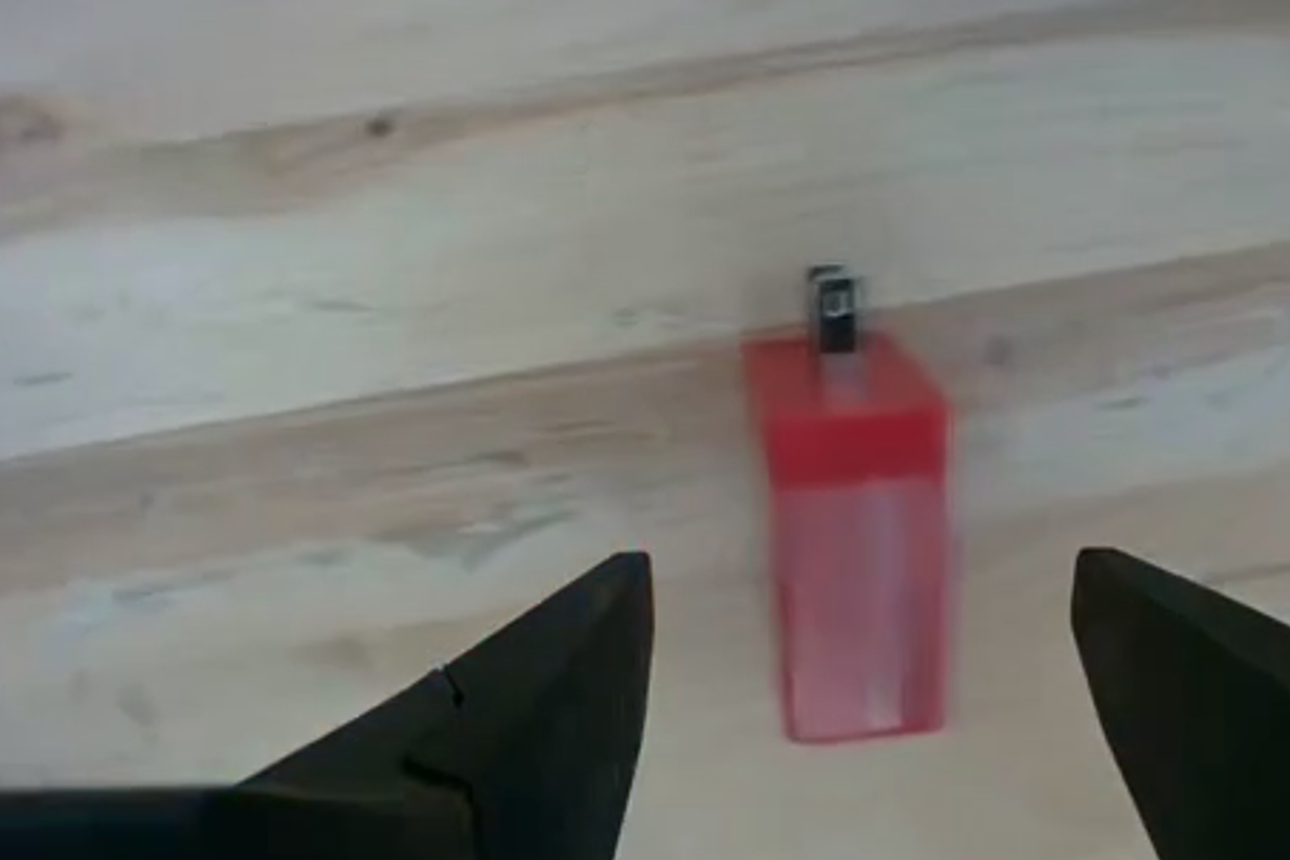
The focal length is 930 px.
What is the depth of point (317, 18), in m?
0.147
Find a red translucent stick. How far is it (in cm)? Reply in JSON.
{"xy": [850, 536], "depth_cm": 13.4}
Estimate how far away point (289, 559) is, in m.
0.175
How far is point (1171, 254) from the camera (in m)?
0.173
